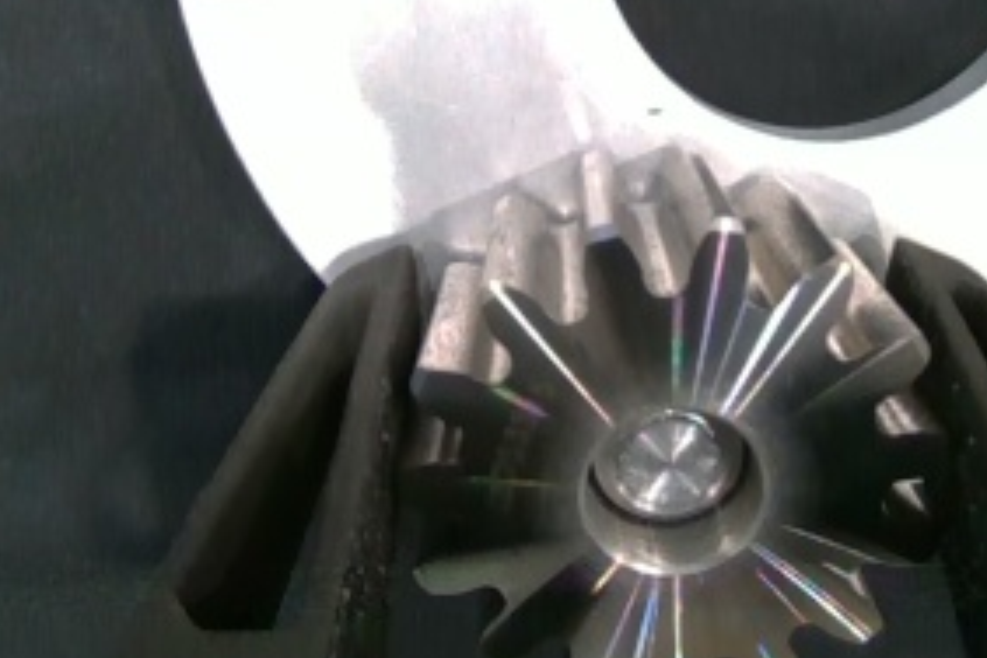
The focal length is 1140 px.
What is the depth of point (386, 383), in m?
0.101
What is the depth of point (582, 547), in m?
0.105
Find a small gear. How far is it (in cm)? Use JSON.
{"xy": [680, 453], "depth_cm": 10.7}
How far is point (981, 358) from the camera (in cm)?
10.1
